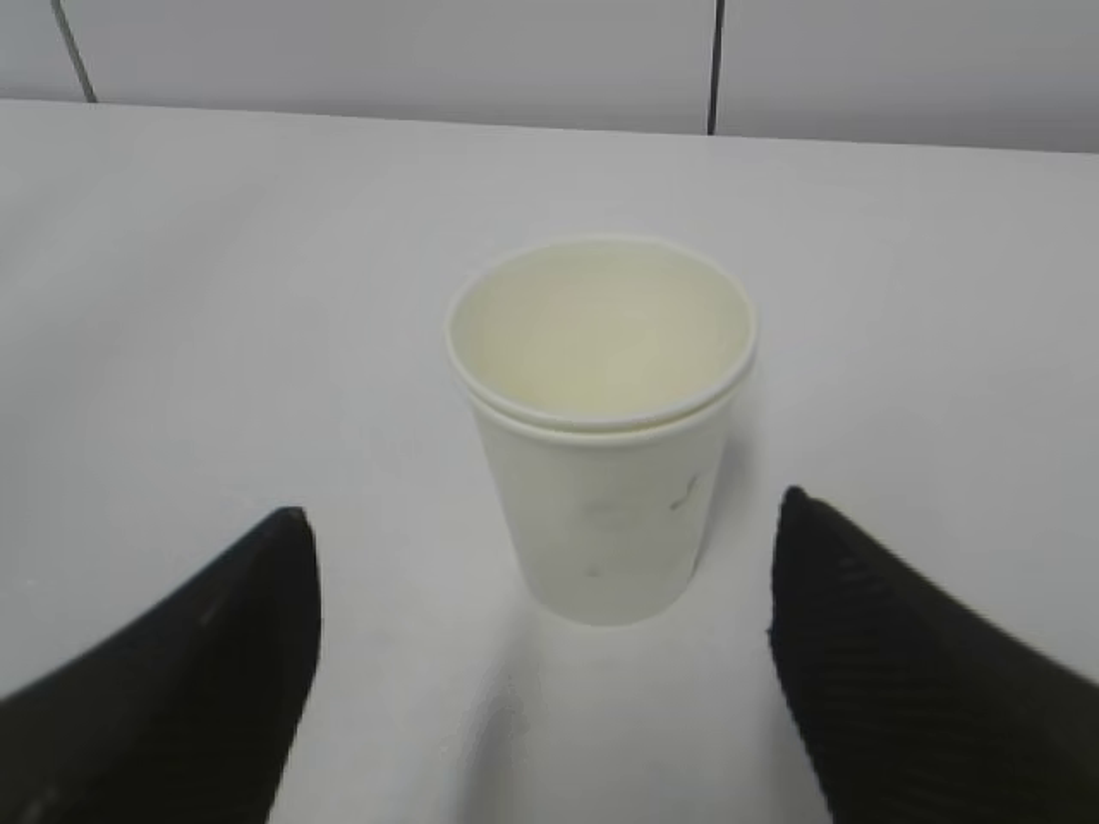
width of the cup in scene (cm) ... 6
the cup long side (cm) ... 10
